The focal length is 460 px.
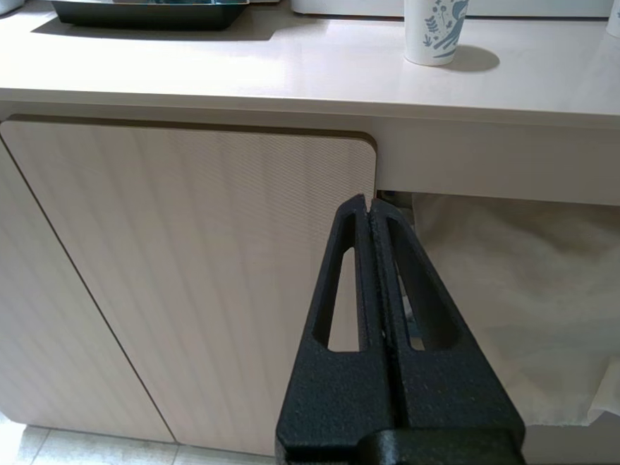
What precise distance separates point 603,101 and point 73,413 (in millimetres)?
1136

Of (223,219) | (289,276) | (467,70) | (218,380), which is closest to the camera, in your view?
(467,70)

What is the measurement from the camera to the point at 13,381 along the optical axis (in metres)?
0.965

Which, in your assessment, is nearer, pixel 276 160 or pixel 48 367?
pixel 276 160

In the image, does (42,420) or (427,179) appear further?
(42,420)

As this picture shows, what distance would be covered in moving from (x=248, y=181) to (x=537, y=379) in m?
0.575

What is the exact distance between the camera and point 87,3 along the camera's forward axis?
0.560 metres

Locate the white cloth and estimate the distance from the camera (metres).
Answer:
(582,304), 0.697 metres

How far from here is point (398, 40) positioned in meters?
0.529

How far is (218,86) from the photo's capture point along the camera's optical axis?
0.455 metres

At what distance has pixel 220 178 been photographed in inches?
19.86

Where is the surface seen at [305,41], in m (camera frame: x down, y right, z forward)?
(-0.226, -0.005, 0.539)

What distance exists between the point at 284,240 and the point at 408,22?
0.275 m

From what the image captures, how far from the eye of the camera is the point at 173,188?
52.3 centimetres

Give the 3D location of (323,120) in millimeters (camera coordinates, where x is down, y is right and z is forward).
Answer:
(-110, 13, 445)

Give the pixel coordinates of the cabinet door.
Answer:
(187,269)

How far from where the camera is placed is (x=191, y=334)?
2.387 feet

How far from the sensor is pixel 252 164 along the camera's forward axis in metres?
0.484

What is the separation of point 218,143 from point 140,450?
91.9 cm
